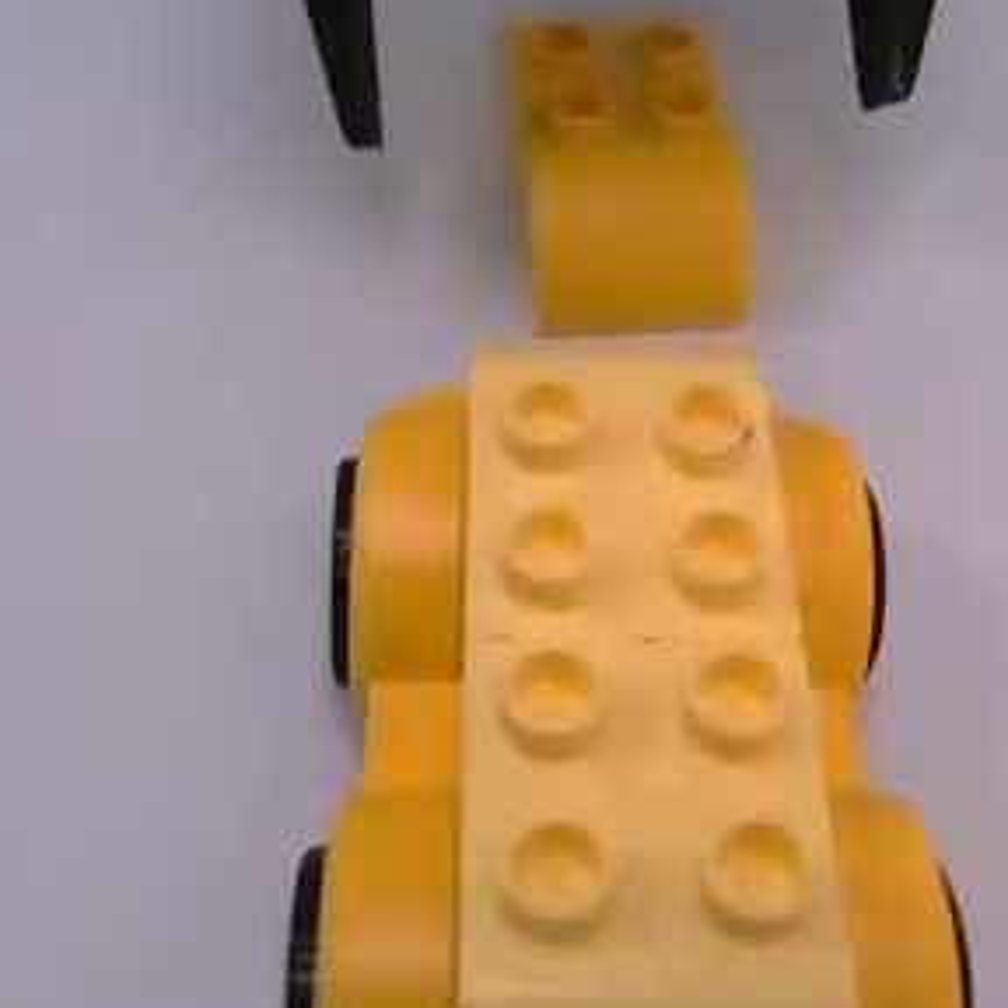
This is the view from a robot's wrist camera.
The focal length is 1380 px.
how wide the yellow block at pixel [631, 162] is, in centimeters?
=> About 3.2 cm.
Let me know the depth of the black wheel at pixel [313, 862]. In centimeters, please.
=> About 12.3 cm.
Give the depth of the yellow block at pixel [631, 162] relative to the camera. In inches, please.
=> About 7.7 in.
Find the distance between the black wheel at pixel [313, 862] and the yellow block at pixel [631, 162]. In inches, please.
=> About 4.5 in.
